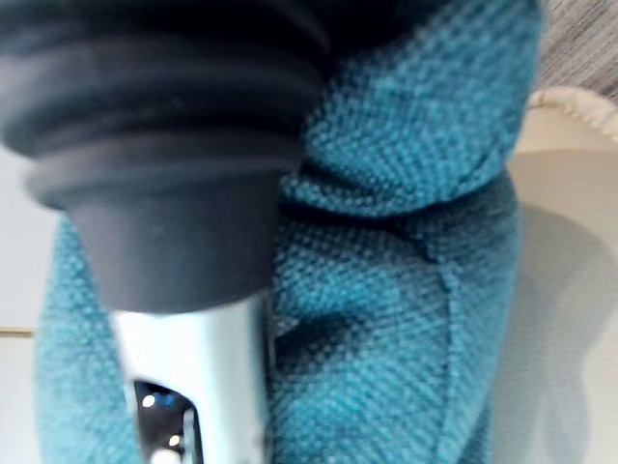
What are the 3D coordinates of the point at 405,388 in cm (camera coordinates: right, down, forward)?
(2.2, 3.1, 6.2)

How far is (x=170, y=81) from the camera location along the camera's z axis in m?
0.048

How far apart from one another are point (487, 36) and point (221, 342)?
0.084m

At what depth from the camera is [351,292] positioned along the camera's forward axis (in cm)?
6.4

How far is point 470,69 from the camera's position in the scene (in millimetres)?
61

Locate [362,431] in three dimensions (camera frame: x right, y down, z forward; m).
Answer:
(0.014, 0.042, 0.065)

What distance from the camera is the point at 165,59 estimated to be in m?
0.047

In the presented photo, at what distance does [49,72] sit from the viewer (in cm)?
4.7

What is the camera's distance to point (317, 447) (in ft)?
0.222

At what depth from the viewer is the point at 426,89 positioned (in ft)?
0.197

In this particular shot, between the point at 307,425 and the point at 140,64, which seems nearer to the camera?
the point at 140,64

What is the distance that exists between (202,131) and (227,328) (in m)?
0.040

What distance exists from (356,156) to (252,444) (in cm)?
7.0

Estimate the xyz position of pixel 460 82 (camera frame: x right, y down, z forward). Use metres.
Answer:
(0.033, -0.034, 0.061)

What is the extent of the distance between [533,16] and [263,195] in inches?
2.69

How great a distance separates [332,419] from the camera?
0.066m

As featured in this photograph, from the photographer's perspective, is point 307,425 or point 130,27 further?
point 307,425

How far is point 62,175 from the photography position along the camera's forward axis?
0.052m

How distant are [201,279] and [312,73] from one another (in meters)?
0.048

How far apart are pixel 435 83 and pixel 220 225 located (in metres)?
0.053
